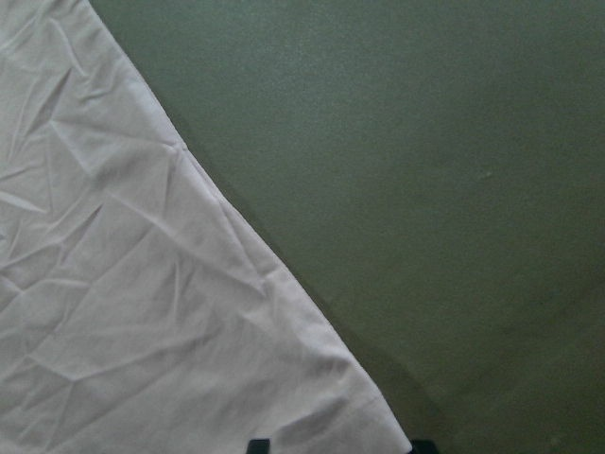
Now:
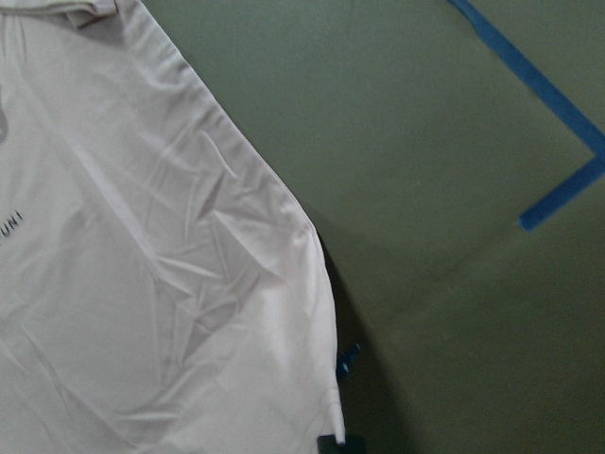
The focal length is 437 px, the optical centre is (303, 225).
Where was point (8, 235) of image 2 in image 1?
out of view
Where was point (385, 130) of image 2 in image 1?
[415, 79]
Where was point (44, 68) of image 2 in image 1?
out of view
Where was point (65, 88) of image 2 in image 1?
out of view
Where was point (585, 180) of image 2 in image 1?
out of view
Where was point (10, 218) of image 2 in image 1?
out of view
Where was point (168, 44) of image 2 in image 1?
out of view
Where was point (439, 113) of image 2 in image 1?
[502, 50]
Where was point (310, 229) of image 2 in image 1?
moved
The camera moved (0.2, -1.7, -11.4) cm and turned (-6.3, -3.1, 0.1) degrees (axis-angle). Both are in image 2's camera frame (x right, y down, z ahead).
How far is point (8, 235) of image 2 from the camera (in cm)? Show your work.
Same point in image 1: out of view, so can't triangulate
Depth ~ 36.6 cm
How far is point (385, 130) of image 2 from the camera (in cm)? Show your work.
Same point in image 1: (415, 79)
Lens distortion: small
Corrected for the turn = (415, 79) rotated by (6.3, 3.1, -0.1) degrees = (446, 20)
Disparity in y = 20 - 130 = -110 px
Pixels from centre = 20 - 225 = -205 px
Depth = (focal length * move down - pixels from centre * move ahead) / disparity = (437 * (-1.7) - (-205) * (-11.4)) / (-110) = (-742.9 - 2337) / (-110) = -3079.9 / (-110) = 28.0 cm
